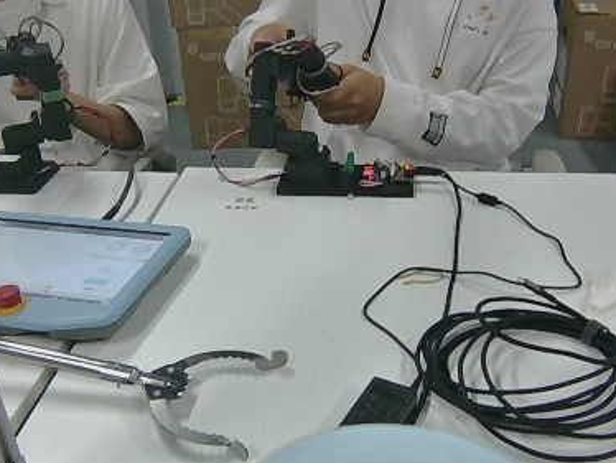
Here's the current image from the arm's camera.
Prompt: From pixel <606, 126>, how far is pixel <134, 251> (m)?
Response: 2.488 meters.

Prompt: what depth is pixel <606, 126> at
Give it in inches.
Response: 116.6 inches.

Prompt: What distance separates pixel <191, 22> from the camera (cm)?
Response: 285.1 centimeters.

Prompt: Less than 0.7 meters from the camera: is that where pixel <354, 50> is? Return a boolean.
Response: False

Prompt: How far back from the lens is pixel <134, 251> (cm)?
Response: 92.9 centimeters.

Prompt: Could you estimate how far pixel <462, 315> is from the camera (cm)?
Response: 80.7 centimeters.

